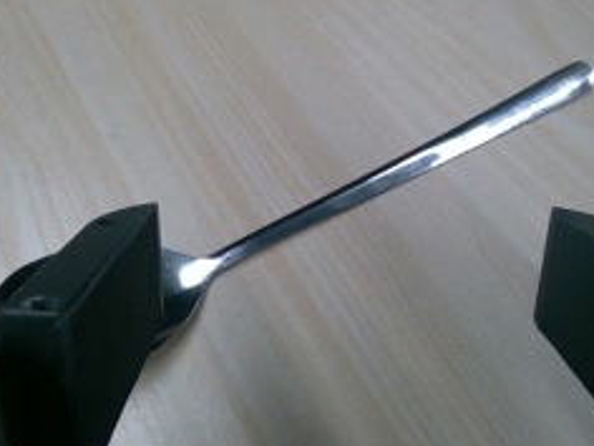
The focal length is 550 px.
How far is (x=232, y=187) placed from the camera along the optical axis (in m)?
0.16

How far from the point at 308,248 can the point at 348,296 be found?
0.057ft

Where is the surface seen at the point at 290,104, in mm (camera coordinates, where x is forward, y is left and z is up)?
(173, 2, 38)

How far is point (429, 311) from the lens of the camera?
14.5cm

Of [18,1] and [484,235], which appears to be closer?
[484,235]

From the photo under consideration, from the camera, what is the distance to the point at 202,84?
17.8 cm

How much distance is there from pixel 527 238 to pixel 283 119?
0.08 m

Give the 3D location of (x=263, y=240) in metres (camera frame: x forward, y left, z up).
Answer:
(0.155, 0.009, -0.005)

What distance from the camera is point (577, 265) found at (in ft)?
0.29

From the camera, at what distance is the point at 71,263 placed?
0.07 m

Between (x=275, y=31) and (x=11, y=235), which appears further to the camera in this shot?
(x=275, y=31)

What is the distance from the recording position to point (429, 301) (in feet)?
0.48

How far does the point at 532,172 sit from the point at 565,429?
70 millimetres

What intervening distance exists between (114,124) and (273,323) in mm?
82

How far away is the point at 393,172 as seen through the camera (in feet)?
0.53

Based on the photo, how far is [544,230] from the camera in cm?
15.2

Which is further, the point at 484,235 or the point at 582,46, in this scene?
the point at 582,46

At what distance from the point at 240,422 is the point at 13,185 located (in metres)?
0.10

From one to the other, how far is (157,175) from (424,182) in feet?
0.26

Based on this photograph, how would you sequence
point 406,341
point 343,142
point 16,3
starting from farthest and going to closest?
point 16,3 > point 343,142 > point 406,341

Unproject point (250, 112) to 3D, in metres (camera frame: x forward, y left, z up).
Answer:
(0.172, 0.015, 0.035)

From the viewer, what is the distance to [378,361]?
14.0 cm

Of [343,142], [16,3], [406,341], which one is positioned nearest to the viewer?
[406,341]
